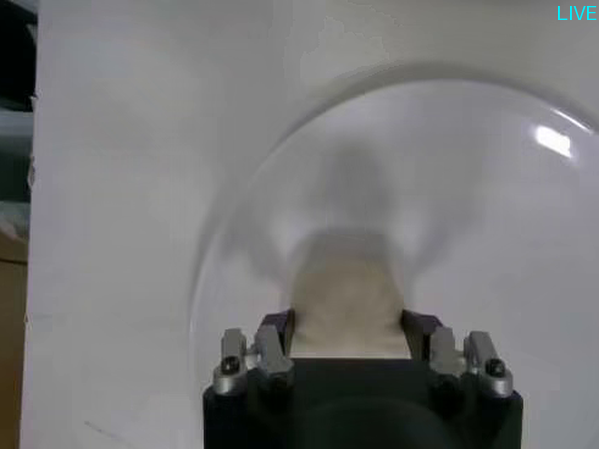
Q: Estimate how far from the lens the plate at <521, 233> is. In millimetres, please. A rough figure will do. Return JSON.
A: {"result_mm": 255}
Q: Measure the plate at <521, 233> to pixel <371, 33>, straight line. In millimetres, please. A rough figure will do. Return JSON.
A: {"result_mm": 167}
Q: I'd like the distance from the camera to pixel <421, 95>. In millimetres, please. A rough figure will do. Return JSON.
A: {"result_mm": 236}
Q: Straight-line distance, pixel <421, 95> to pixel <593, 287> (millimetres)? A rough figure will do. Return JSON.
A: {"result_mm": 174}
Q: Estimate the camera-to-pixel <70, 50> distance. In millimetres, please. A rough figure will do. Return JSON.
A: {"result_mm": 267}
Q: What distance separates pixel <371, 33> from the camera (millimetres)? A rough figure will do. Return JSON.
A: {"result_mm": 263}
